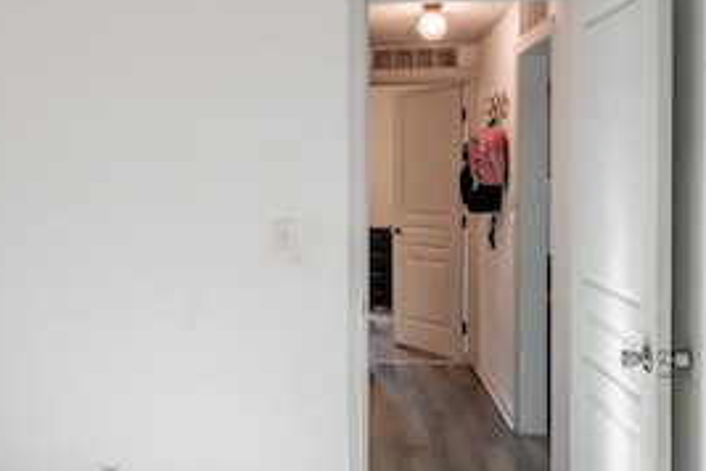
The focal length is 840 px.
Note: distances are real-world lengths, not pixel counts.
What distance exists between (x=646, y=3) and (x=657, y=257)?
2.28ft

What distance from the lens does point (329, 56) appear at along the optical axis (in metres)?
3.17

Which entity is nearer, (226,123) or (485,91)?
(226,123)

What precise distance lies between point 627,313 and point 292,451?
1406mm

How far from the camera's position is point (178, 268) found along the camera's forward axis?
10.7 ft

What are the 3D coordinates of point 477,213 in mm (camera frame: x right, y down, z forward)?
(802, -166, 5699)

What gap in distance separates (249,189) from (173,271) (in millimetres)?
442

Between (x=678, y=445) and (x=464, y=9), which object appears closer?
(x=678, y=445)

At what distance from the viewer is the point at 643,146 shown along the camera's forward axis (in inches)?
94.5

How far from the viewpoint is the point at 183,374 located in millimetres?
3282

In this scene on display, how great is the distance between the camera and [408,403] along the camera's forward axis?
5576mm

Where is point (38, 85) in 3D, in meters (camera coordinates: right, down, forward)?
(-1.26, -0.59, 3.18)

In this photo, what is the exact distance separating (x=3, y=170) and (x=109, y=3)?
790 millimetres

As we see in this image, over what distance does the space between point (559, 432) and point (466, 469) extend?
58 cm

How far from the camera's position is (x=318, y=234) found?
3.24 m

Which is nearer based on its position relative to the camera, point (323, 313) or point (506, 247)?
point (323, 313)

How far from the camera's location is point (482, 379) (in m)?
6.16

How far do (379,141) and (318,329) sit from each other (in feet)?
17.1

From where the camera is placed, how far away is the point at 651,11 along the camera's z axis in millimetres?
2326

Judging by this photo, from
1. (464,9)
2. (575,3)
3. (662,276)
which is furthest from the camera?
(464,9)

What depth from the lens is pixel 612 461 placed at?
277 cm

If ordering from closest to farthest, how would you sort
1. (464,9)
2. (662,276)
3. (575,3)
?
(662,276)
(575,3)
(464,9)

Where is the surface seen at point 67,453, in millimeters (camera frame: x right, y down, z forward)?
(-1140, 859, 3301)
